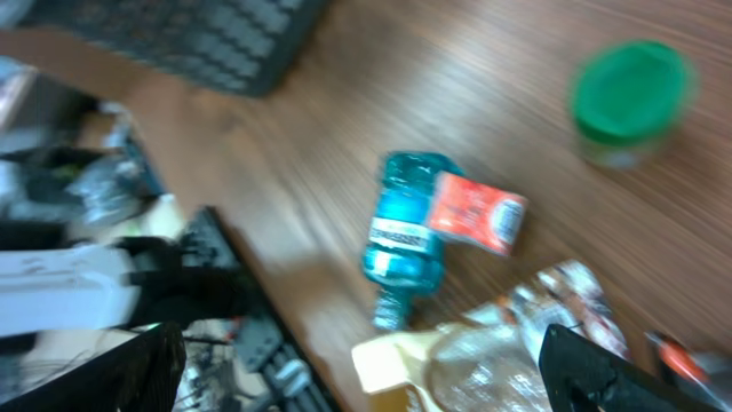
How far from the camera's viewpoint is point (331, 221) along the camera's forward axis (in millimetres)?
443

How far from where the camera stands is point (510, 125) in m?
0.358

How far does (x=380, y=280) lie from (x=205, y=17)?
34.9 cm

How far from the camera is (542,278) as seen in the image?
0.302 meters

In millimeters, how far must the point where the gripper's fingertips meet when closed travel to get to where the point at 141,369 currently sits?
49

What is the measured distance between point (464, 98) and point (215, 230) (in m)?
0.362

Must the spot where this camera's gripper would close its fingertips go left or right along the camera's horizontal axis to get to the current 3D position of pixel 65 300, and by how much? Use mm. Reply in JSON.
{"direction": "left", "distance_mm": 226}

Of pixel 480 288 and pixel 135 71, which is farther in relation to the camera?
pixel 135 71

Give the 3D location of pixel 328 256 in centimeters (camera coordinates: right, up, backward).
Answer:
(-4.0, -6.1, -43.5)

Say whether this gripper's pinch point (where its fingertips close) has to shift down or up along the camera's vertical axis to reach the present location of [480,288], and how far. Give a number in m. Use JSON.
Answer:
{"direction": "down", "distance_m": 0.043}

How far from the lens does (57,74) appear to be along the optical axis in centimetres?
66.3

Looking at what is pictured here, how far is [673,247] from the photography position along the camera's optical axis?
0.915 ft

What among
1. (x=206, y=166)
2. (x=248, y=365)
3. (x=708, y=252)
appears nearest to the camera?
(x=708, y=252)

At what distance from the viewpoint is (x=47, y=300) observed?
0.894 feet

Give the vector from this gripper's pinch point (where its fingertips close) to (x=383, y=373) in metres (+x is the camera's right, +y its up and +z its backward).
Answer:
(0.020, -0.127, -0.260)

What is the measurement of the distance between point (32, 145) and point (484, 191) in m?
2.313

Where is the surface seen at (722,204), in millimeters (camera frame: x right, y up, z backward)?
(264, 0, -269)

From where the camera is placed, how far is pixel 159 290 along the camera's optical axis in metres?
0.333

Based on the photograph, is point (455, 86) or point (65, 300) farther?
point (455, 86)

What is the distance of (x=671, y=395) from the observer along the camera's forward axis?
2.39 inches

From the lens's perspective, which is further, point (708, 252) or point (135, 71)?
point (135, 71)

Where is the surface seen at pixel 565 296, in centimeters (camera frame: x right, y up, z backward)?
(15.9, -7.2, -28.9)

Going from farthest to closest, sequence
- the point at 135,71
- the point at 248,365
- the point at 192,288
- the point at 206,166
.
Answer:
1. the point at 135,71
2. the point at 206,166
3. the point at 248,365
4. the point at 192,288

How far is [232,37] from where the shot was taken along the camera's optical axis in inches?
17.77

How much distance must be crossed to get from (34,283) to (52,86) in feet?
6.038

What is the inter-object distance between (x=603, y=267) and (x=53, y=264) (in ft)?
1.471
